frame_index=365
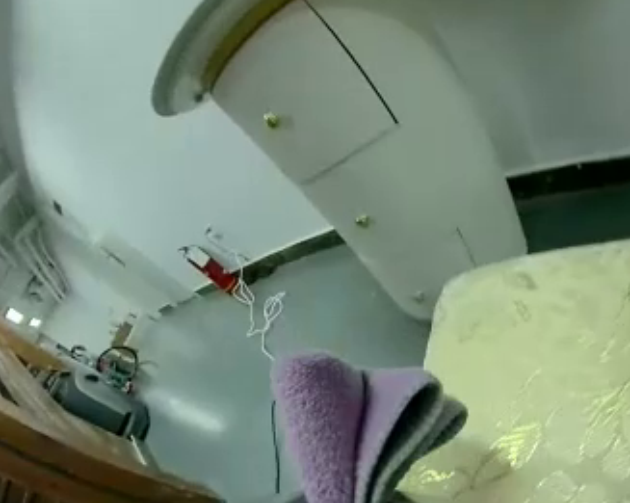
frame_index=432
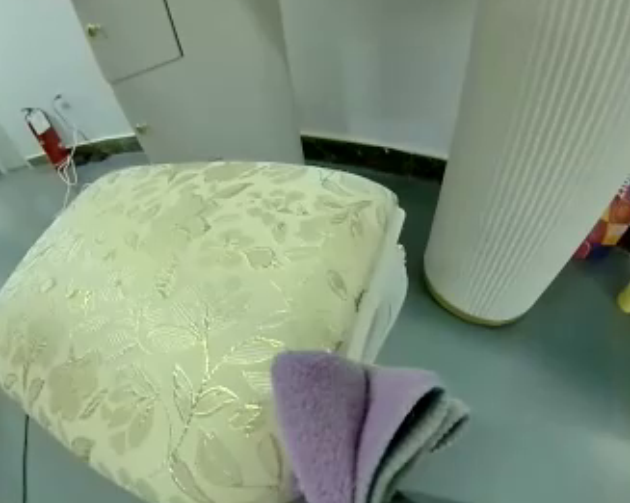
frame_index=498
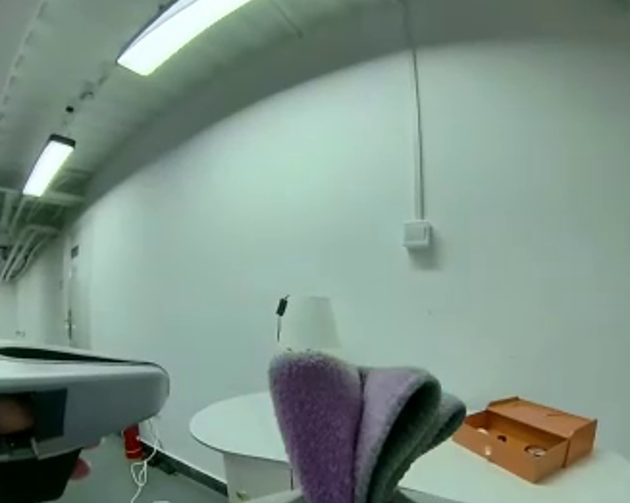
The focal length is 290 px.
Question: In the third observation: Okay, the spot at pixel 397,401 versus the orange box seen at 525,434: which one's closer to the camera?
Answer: spot at pixel 397,401

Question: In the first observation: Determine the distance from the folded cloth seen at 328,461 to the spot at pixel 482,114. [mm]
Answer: 925

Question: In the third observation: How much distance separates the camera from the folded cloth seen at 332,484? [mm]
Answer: 70

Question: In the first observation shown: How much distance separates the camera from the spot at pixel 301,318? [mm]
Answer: 1213

